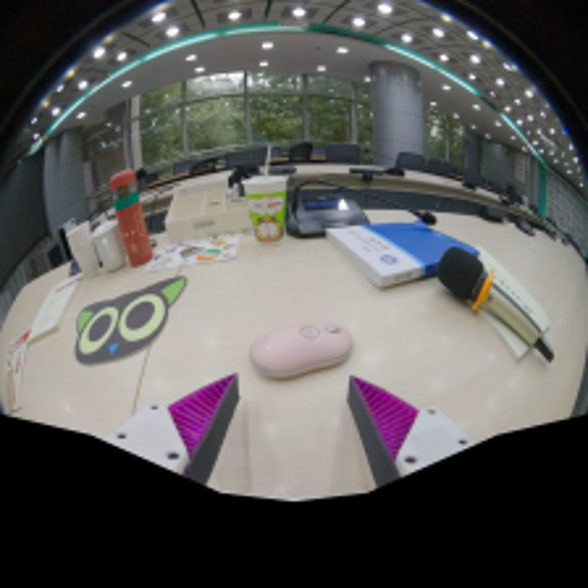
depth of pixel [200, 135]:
367 cm
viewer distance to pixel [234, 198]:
54 cm
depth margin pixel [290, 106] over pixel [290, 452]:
366 cm
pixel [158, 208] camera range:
139 cm
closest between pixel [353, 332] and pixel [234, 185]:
pixel [353, 332]
